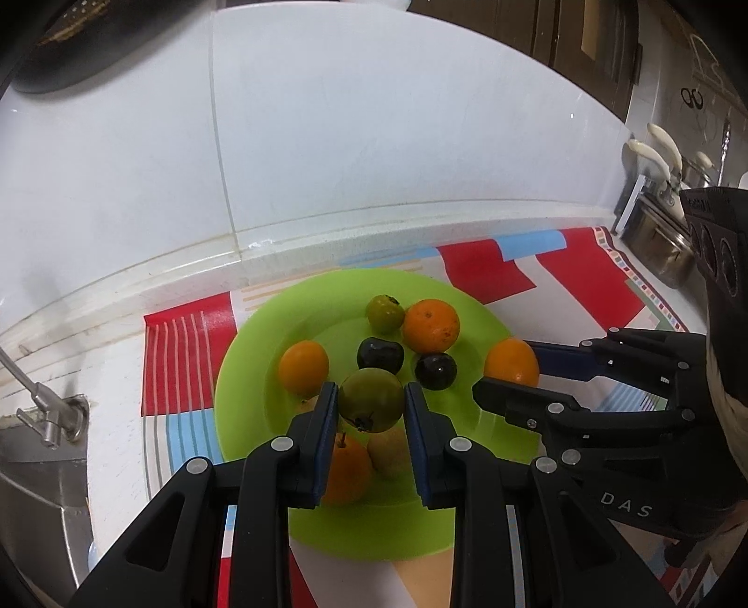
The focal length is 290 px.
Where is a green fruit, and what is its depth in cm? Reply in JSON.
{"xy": [370, 397], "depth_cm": 10.5}
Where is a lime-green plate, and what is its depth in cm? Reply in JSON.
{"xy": [391, 524], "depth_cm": 12.1}
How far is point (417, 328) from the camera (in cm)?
19.0
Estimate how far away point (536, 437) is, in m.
0.150
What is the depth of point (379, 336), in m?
0.216
